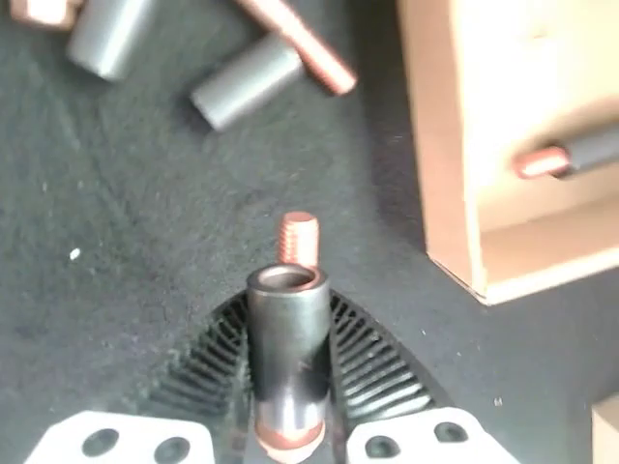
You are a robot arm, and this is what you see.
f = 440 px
The difference in camera distance, the point at (523,16) minus the held sleeve at (287,359), is 0.10 metres.
Between the point at (464,383) and the point at (173,335), the nearer to the camera turns out to be the point at (173,335).
The distance from the camera to the point at (161,376) is 0.09 metres.
Looking through the camera, the point at (180,440) is about 0.08 metres away.
The real-world distance between the point at (247,344) and the point at (464,383) is approximately 0.19 metres.
The point at (247,344) lies at roughly 0.11 metres from the camera.
